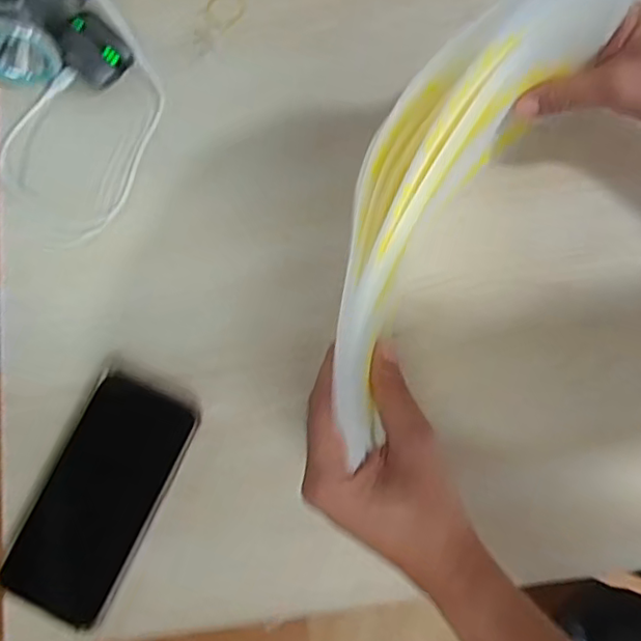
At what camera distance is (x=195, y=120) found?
488 mm

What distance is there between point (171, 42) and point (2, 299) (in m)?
0.241

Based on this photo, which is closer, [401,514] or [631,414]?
[401,514]

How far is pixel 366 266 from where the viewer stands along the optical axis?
31.8 cm

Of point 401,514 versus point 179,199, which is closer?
point 401,514

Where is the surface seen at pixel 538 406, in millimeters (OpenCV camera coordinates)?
(156, 61, 444)

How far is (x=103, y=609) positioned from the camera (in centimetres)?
42.5

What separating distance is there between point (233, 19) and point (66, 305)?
266mm

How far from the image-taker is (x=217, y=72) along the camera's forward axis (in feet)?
1.615

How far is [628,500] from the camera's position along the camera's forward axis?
434 mm

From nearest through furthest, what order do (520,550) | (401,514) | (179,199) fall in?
(401,514)
(520,550)
(179,199)

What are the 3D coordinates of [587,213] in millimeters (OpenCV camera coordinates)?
(204, -82, 466)

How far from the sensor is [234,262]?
0.467m

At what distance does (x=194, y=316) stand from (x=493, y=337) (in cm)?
22.0

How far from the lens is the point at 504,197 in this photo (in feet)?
1.547

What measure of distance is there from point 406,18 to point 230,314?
0.287m

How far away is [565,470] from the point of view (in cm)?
43.8

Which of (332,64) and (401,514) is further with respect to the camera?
(332,64)

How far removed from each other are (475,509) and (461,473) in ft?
0.084

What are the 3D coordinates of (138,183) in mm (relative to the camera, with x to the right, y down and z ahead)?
(-141, -107, 479)

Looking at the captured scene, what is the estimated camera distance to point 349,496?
1.133 feet

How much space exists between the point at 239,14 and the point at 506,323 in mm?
330

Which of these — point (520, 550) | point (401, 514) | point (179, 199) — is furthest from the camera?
point (179, 199)
